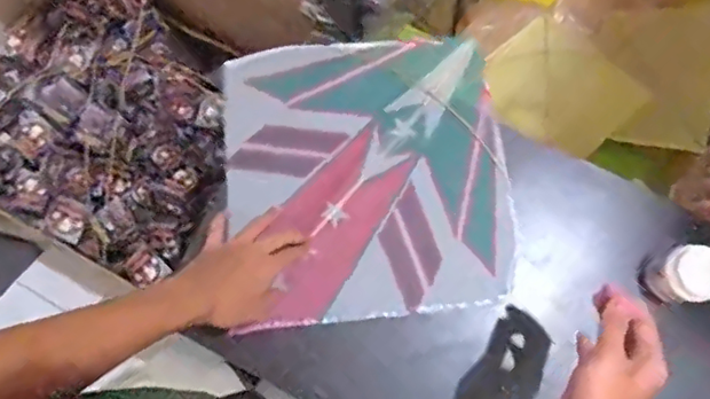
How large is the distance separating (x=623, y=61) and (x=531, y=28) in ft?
0.77

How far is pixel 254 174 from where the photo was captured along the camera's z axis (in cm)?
77.4

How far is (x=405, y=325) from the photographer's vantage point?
0.75m

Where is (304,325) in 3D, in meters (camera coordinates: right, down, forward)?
(-0.058, 0.143, 0.744)

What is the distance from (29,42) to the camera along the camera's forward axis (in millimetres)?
1098

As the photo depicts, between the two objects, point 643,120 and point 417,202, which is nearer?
point 417,202

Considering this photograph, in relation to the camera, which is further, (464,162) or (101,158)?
(101,158)

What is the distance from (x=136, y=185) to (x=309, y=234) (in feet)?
1.51

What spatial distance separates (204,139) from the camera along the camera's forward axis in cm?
110.1

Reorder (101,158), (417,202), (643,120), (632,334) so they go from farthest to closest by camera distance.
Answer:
(643,120), (101,158), (417,202), (632,334)

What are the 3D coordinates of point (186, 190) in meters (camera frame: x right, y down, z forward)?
(-0.284, -0.014, 1.097)

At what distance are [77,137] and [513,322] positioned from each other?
0.74m

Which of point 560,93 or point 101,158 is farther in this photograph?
point 560,93

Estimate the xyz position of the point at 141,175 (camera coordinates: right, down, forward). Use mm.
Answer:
(-356, -39, 1087)

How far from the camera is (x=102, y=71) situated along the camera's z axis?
1100 millimetres

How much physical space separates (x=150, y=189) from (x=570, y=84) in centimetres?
96.1

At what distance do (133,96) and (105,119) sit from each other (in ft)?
0.20

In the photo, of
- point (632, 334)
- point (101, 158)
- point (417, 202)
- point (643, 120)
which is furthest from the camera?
point (643, 120)

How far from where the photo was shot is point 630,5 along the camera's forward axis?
153.7cm

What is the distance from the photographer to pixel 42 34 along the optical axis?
3.598 feet

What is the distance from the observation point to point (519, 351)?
2.414ft

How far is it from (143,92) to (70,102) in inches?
5.06

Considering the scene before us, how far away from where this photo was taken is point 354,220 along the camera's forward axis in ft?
2.50
